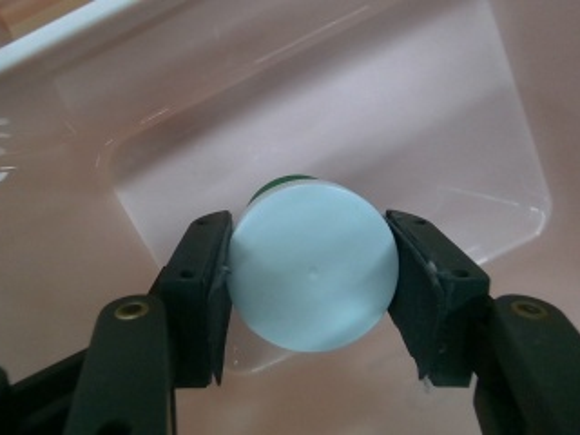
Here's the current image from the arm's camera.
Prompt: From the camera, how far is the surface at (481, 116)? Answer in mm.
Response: about 204 mm

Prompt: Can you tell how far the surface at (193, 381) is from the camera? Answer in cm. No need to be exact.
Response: about 8 cm

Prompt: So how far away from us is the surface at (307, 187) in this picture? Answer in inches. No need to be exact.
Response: about 3 in

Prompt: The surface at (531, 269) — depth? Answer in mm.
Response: about 209 mm

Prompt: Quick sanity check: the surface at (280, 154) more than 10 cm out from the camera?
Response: yep

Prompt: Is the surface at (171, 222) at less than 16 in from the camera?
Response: yep

